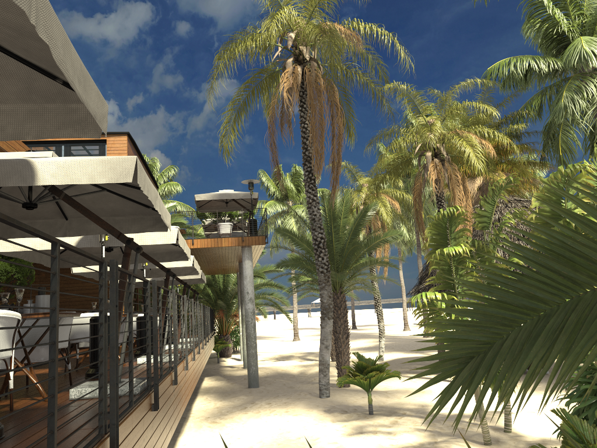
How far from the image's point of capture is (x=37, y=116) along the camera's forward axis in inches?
116

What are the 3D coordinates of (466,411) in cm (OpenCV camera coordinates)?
(376, 441, 1155)

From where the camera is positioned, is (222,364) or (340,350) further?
(222,364)

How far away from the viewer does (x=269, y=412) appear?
1259 centimetres

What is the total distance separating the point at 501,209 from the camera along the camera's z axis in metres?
18.3

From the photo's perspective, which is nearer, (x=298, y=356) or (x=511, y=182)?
(x=511, y=182)

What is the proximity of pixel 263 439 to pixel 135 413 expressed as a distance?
6723 mm

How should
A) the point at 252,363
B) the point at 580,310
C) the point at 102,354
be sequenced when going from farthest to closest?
the point at 252,363 → the point at 102,354 → the point at 580,310

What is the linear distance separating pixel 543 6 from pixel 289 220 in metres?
27.8

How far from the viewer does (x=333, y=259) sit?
638 inches

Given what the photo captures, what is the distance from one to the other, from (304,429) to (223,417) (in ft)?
9.33

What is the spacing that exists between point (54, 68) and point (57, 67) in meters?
0.04

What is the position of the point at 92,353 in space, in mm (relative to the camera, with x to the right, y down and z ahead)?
(-2481, 1680, 6222)

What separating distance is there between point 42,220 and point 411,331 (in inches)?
1883

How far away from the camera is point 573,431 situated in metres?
4.55

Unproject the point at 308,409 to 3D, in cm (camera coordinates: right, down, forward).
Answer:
(24, 470, 1241)

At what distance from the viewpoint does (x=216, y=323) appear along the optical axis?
31905mm

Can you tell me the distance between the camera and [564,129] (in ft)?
77.8

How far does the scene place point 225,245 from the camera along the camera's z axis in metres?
17.9

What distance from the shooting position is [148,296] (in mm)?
4732

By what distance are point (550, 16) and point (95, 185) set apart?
909 inches

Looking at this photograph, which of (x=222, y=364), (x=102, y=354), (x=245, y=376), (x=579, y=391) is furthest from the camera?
(x=222, y=364)

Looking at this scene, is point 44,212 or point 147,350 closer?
point 147,350
